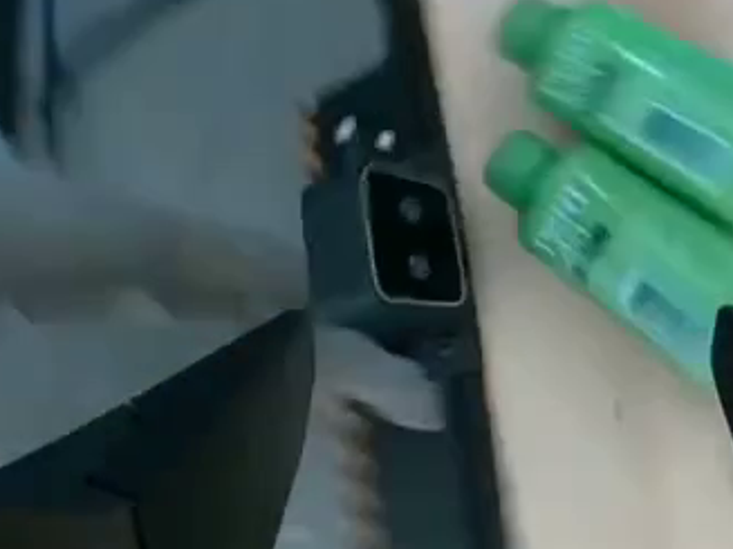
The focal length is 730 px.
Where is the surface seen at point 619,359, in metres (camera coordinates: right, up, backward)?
(0.074, -0.025, -0.207)

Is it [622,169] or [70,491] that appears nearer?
[70,491]

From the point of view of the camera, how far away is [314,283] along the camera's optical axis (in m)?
0.215

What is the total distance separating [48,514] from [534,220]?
170mm

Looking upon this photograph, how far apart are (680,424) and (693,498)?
0.064ft

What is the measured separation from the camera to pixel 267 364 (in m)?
0.089

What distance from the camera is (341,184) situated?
0.212 meters

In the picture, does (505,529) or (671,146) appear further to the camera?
(505,529)

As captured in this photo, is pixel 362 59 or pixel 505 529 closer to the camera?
pixel 505 529

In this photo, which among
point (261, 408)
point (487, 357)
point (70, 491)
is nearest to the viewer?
point (70, 491)

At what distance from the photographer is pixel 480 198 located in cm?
23.8

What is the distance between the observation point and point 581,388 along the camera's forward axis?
0.213 meters

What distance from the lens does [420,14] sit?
265 millimetres

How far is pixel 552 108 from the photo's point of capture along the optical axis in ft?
0.683

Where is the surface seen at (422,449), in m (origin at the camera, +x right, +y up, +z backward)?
(0.019, -0.056, -0.239)

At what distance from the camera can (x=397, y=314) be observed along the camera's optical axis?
0.702 ft

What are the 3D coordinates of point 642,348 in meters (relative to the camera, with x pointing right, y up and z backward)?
(0.079, -0.021, -0.203)

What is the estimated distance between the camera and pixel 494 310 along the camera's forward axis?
0.758 feet

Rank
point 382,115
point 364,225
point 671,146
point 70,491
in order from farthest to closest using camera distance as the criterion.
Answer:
point 382,115, point 364,225, point 671,146, point 70,491

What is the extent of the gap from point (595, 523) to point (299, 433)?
5.46 inches

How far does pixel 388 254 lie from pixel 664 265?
76 millimetres

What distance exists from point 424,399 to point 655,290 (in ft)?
0.290

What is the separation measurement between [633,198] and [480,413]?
0.084m
